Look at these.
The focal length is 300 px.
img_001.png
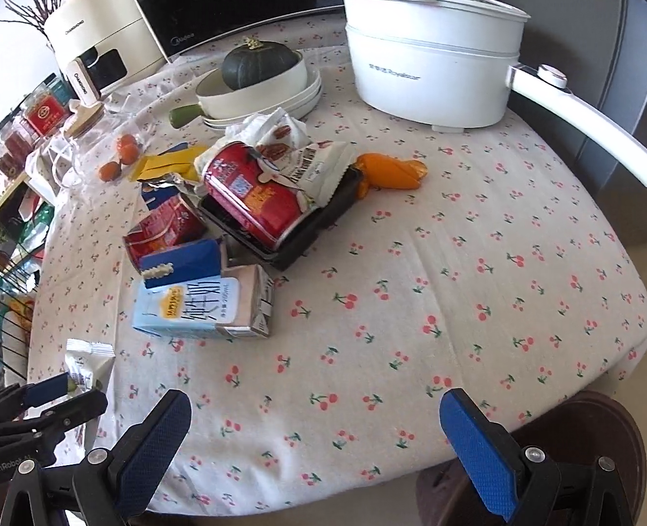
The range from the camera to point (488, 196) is 263 mm.
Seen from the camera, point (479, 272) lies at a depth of 219 mm.
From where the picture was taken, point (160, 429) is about 74 mm away.
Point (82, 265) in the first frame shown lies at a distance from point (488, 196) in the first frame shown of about 502 mm.
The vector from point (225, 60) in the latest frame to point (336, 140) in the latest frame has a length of 196 mm.
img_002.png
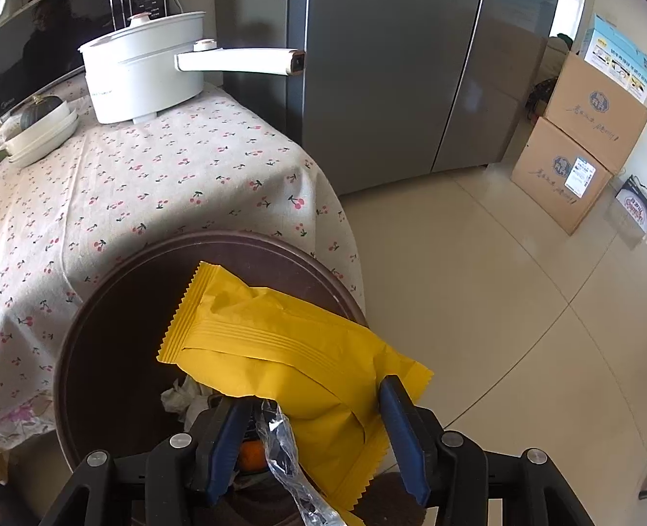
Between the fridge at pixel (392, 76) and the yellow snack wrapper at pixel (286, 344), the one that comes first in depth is the yellow snack wrapper.
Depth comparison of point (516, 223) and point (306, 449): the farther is point (516, 223).
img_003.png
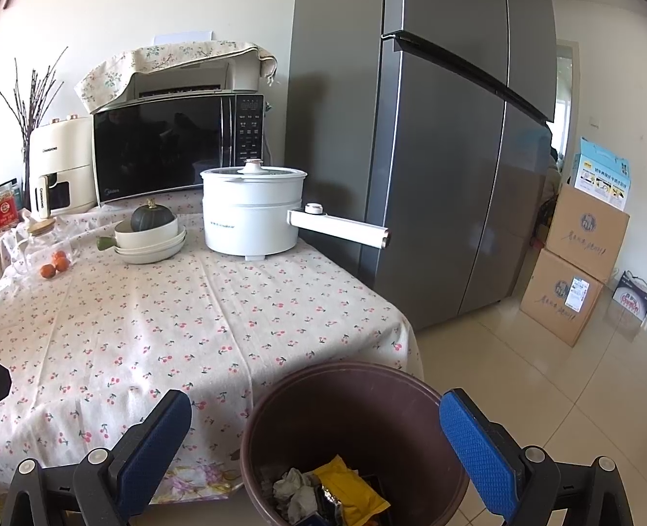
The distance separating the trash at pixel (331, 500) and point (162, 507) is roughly 327 mm.
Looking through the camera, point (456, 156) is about 663 mm away.
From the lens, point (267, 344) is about 365 mm away.
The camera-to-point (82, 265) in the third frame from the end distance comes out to 319 mm.
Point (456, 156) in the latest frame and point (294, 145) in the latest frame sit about 541 mm from each other.
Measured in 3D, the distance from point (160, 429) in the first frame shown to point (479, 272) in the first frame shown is 234 mm.
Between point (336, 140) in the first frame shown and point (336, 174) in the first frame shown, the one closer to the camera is point (336, 174) in the first frame shown.
